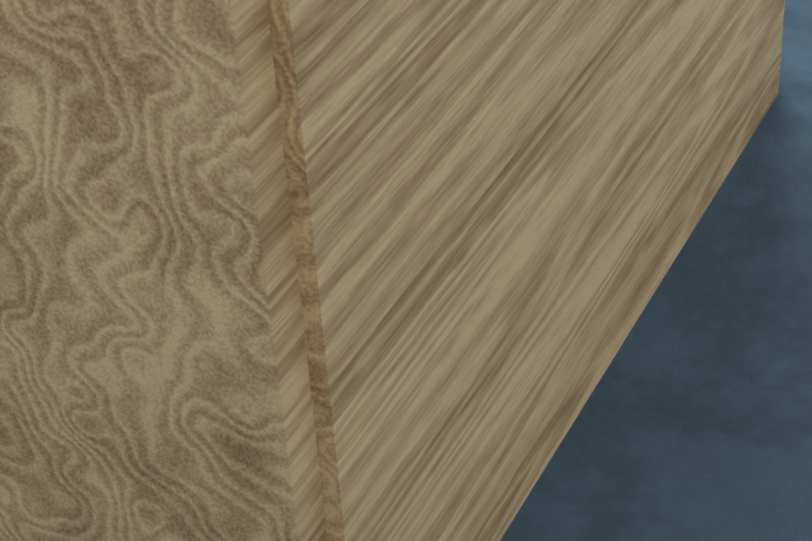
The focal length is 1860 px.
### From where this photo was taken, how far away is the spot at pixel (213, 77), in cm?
25.5

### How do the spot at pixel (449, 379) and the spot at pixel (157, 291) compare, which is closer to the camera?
spot at pixel (157, 291)

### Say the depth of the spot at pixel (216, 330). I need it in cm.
28.5

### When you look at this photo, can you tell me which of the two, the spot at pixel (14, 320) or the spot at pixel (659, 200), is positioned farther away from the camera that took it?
spot at pixel (659, 200)

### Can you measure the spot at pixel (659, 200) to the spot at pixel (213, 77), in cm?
20.5

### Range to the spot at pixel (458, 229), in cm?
32.9

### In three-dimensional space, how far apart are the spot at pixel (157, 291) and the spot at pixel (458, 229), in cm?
6.5

